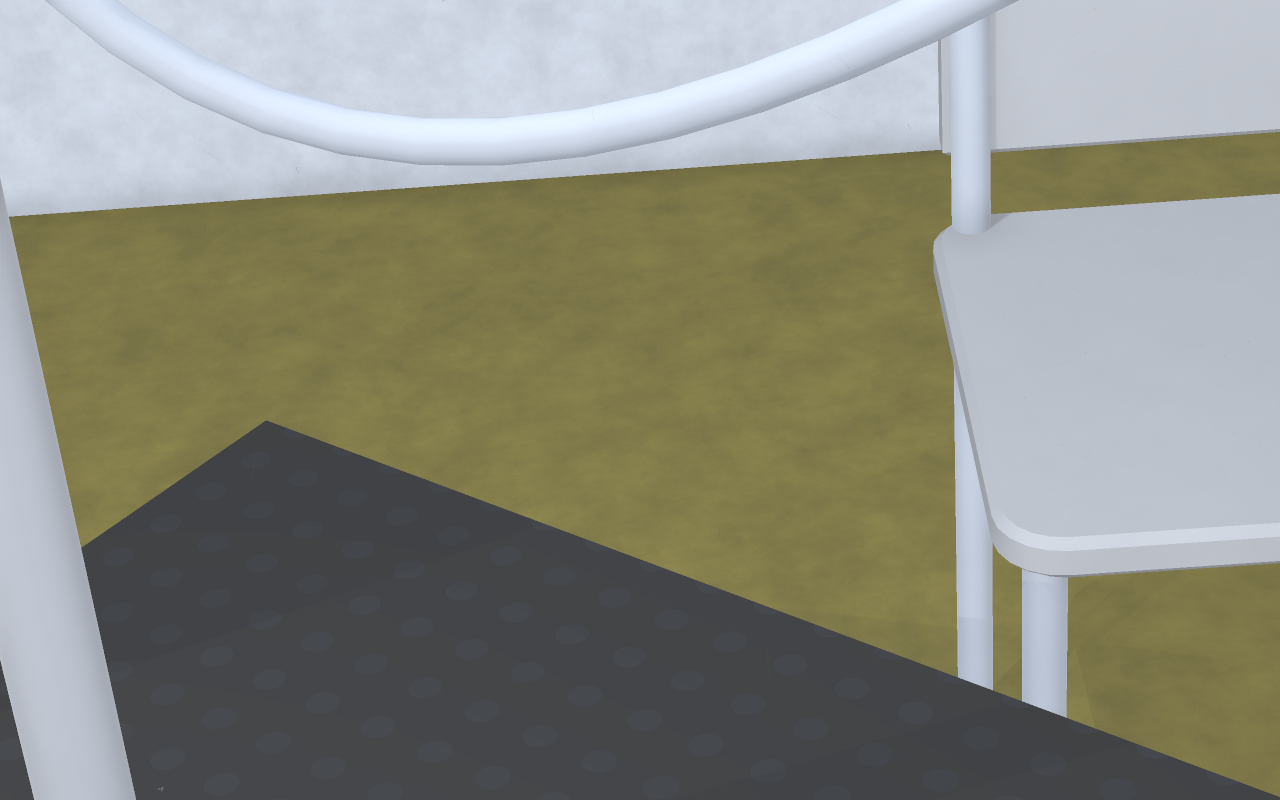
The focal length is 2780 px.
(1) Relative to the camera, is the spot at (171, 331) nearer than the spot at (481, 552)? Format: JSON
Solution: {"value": false}
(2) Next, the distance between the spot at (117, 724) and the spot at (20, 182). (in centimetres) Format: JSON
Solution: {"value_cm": 242}
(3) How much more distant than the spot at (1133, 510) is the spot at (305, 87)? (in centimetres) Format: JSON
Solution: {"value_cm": 136}
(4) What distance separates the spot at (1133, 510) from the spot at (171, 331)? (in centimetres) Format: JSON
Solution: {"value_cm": 143}
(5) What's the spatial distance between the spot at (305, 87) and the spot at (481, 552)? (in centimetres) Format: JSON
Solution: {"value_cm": 210}
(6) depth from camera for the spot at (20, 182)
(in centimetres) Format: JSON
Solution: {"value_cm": 310}
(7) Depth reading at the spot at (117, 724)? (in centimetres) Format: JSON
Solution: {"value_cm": 77}
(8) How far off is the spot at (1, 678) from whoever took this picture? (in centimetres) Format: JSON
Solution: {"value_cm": 96}
